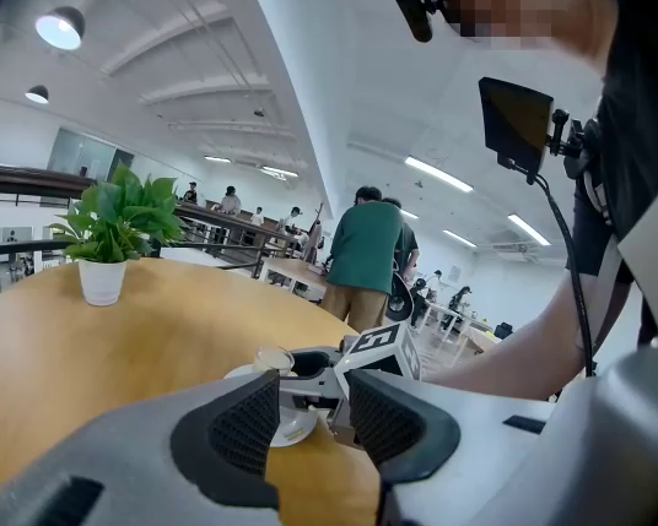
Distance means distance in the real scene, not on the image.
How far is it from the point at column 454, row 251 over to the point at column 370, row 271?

Roughly 5.862 m

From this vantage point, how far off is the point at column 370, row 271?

Roughly 1.040 m

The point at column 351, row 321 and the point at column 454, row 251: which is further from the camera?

The point at column 454, row 251

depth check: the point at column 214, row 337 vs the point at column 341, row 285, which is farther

The point at column 341, row 285

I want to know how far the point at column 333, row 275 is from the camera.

Roughly 1.111 m

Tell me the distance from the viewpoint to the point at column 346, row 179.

Roughly 5.373 m

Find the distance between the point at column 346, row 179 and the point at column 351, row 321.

Roughly 5.184 m

